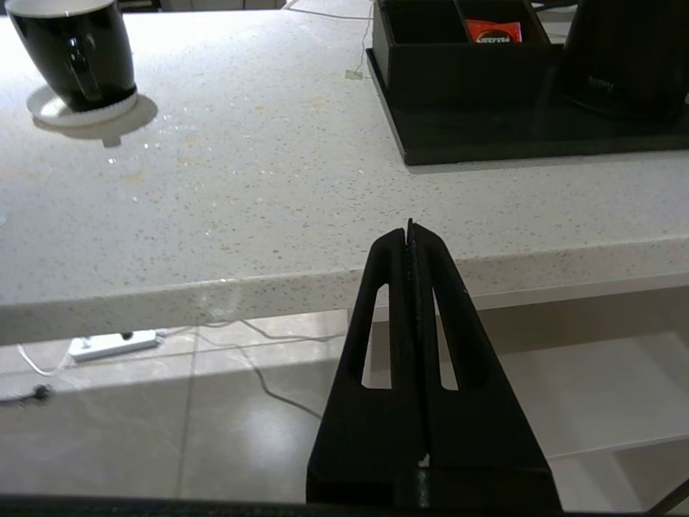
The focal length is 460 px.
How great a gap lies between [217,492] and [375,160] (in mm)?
955

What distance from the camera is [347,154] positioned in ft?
1.349

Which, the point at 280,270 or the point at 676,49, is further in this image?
the point at 676,49

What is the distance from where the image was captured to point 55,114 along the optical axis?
18.56 inches

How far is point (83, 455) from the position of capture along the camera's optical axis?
1121mm

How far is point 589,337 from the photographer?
2.412 ft

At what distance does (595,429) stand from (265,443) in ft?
2.523

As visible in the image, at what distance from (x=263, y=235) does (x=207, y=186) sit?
0.080 metres

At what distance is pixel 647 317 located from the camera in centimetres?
75.2

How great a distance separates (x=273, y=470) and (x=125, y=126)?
0.891m

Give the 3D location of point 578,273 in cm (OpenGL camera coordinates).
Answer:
(17.5, -1.2, -33.4)

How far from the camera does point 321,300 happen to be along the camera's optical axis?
0.311 meters

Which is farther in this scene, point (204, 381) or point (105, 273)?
point (204, 381)

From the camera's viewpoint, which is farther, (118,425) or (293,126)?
(118,425)

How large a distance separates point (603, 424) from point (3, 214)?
2.451ft

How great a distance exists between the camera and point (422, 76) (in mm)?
443

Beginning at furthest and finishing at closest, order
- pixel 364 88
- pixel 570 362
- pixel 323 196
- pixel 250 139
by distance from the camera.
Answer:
1. pixel 570 362
2. pixel 364 88
3. pixel 250 139
4. pixel 323 196

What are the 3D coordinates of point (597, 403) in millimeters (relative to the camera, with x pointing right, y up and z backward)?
(377, -216, -660)

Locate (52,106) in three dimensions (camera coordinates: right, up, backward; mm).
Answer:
(-301, 157, -485)

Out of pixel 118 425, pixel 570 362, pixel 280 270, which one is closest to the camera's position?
pixel 280 270

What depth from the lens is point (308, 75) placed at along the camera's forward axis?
0.532 m

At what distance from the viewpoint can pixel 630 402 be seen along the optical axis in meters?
0.661

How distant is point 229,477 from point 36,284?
918 mm
